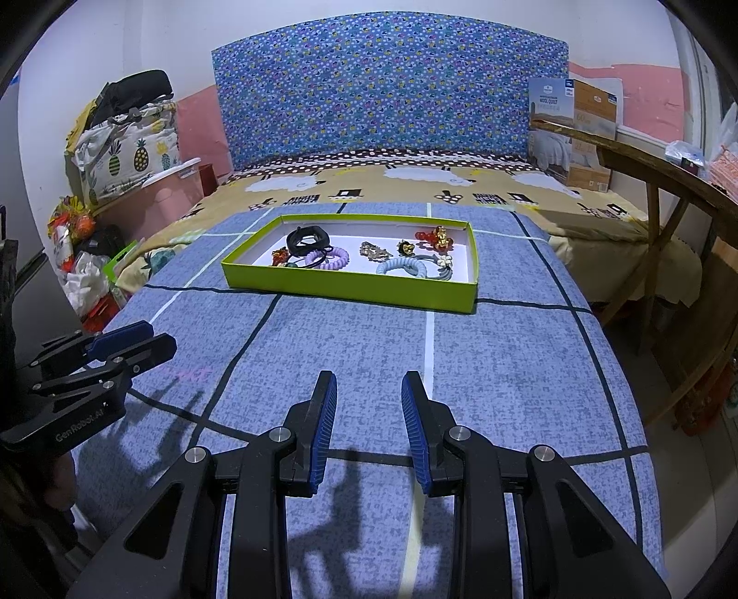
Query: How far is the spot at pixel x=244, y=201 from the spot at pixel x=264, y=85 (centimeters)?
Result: 87.7
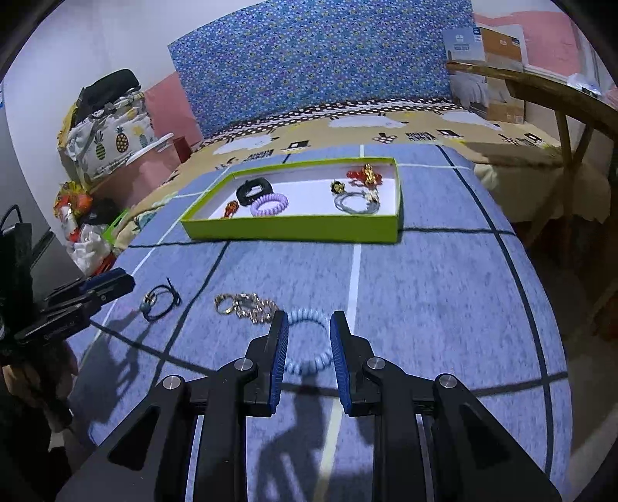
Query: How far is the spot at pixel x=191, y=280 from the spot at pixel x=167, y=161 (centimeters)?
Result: 115.1
